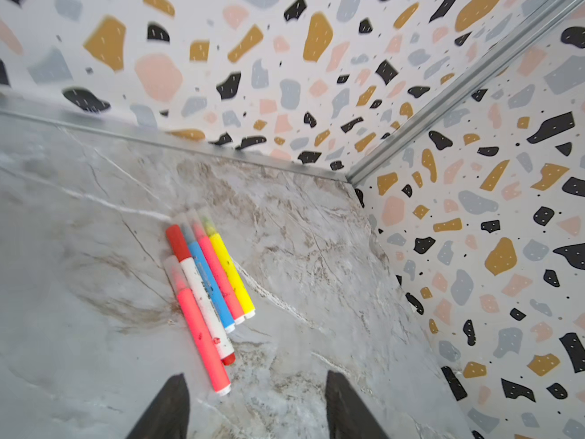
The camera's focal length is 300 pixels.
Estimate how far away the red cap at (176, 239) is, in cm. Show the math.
Real span ~ 3.8 cm
Endpoints: (170, 225), (185, 259)
Span in the image = sqrt((185 - 170)**2 + (259 - 225)**2) = 37 px
Distance = focal length * real span / span in the image = 300 * 3.8 / 37 = 30.8 cm
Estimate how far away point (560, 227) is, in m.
0.477
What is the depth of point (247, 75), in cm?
40.5
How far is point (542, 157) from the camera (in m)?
0.494
